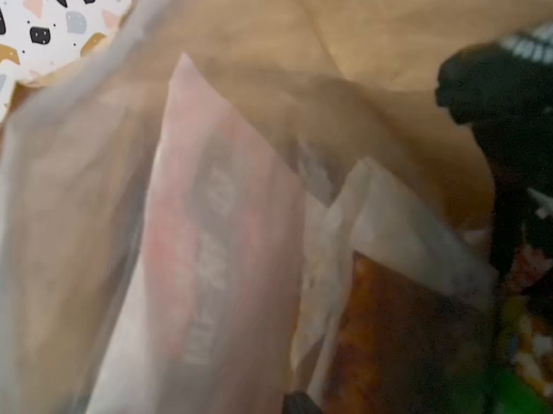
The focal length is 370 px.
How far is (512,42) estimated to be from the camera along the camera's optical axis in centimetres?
9.6

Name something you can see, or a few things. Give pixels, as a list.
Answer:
- red packet (210, 247)

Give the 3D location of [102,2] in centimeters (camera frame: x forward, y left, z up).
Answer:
(49.2, 25.2, 28.0)

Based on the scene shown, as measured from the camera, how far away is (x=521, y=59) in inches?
3.73

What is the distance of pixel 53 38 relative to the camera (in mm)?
445

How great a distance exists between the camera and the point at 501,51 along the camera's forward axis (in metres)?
0.097

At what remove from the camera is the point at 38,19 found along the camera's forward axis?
42.8cm

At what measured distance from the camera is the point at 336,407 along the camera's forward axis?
0.424 feet

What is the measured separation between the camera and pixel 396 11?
10.2cm

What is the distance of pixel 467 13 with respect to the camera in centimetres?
9.7
